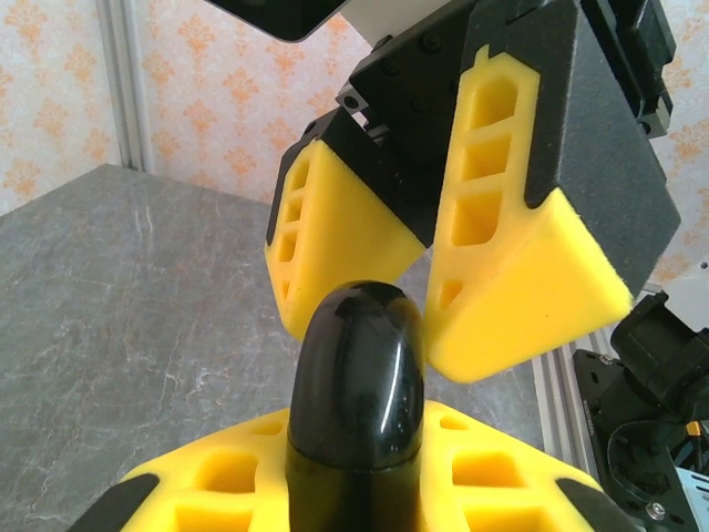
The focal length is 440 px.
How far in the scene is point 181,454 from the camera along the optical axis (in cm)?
6.8

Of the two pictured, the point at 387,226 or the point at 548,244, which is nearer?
the point at 548,244

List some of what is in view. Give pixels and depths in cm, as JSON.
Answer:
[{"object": "glossy black charging case", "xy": [357, 382], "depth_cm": 6.0}]

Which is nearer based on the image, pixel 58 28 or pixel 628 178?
pixel 628 178

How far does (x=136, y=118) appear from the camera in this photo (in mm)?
735

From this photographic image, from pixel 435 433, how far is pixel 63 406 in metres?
0.41

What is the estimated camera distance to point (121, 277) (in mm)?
513

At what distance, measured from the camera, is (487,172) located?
0.297 ft

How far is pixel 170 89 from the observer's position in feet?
2.33

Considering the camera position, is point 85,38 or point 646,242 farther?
point 85,38

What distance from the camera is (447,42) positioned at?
11.8cm

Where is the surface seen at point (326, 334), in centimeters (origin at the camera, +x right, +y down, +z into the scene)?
(-0.3, 1.0, 6.6)

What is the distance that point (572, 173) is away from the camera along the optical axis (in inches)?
2.84

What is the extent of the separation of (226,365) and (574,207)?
0.41 meters

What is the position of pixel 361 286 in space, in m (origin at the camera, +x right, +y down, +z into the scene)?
(0.002, 0.003, 0.075)

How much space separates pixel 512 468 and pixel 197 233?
0.60 meters

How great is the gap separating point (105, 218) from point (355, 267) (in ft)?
1.91

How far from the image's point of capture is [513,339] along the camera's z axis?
3.30 inches
